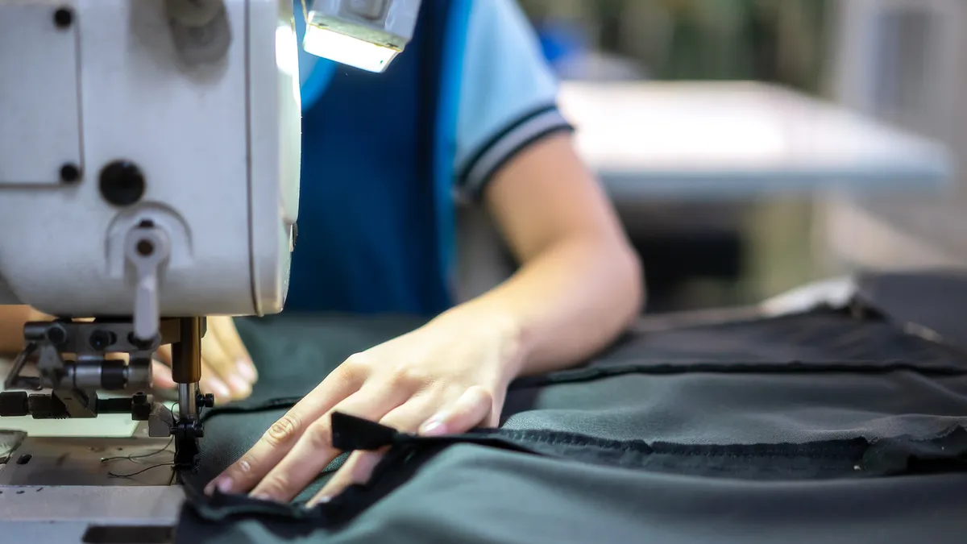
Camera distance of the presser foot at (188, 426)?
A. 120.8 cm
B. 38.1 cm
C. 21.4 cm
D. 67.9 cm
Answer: D.
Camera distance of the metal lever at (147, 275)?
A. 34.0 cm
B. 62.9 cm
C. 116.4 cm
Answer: B.
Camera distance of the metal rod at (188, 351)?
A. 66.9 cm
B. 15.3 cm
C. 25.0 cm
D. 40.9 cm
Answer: A.
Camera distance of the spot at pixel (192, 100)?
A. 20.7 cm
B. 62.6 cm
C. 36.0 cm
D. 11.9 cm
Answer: B.
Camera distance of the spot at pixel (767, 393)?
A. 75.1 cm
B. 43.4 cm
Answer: A.
